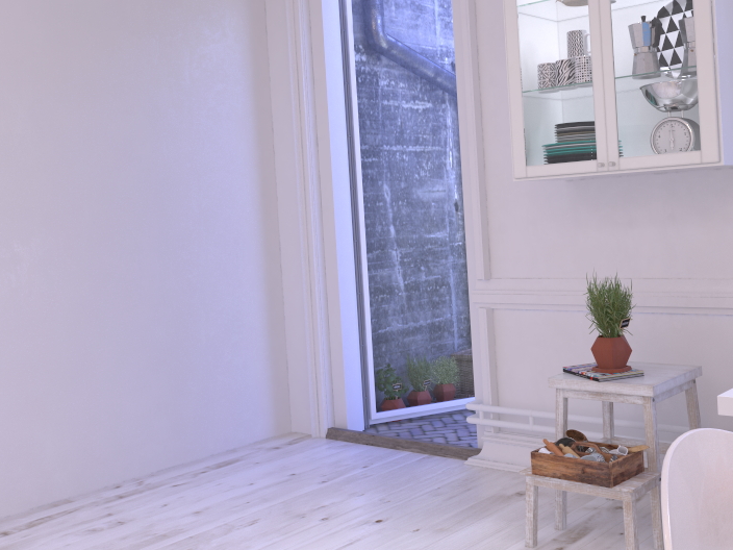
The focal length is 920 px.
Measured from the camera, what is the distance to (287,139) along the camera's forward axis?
4875 millimetres

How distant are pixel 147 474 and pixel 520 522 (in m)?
1.88

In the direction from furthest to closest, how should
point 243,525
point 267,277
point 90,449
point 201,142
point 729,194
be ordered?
point 267,277 > point 201,142 > point 90,449 > point 243,525 > point 729,194

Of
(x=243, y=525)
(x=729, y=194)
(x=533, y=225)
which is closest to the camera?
(x=729, y=194)

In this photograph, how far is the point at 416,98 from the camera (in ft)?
16.4

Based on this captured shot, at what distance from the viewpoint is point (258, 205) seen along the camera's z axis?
488 centimetres

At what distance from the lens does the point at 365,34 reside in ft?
16.0

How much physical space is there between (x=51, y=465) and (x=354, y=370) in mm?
1536

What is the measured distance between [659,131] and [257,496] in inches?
86.5

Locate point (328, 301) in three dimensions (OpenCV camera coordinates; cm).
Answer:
(-20, 14, 485)

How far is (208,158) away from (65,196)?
80 centimetres

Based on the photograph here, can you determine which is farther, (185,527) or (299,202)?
(299,202)

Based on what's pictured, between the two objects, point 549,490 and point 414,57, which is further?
point 414,57

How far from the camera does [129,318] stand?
4.33m

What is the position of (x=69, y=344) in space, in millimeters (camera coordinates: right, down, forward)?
(-1282, 296, 4115)

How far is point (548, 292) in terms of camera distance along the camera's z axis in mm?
3846

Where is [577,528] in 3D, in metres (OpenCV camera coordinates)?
(0.74, 0.89, 3.25)

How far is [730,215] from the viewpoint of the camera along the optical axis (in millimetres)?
3302

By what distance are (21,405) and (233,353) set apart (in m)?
1.11

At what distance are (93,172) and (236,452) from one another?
1.54 metres

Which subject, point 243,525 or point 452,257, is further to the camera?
point 452,257

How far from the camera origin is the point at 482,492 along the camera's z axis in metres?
3.75

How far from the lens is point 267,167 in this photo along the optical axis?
4923mm
